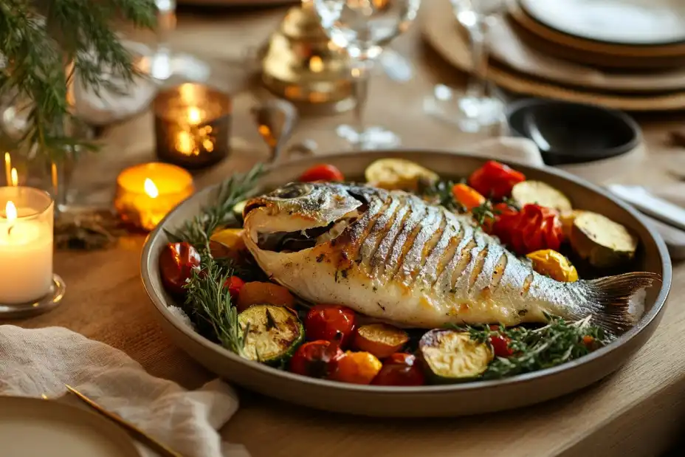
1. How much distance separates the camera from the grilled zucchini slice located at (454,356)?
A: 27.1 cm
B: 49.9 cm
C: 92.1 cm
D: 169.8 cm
C
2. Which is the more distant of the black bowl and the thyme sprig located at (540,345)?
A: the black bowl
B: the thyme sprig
A
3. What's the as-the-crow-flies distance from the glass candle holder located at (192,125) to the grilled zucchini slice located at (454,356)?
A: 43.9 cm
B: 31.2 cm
A
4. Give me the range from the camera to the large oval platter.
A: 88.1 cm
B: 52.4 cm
A
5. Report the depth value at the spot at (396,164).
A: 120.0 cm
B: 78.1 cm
A
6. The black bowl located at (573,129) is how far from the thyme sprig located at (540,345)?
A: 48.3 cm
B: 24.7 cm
A
